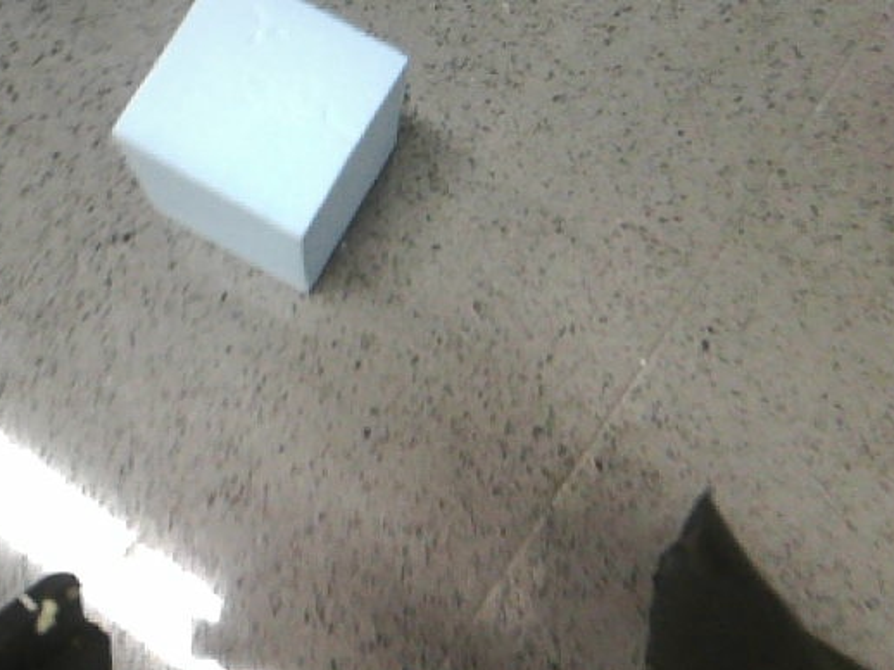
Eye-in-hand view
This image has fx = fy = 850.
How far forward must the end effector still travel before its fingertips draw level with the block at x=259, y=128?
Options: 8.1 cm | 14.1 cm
14.1 cm
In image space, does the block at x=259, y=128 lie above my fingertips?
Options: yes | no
yes
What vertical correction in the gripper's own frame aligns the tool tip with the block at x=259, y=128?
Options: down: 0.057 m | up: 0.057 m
up: 0.057 m
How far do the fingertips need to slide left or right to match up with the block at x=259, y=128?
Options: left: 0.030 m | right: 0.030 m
left: 0.030 m
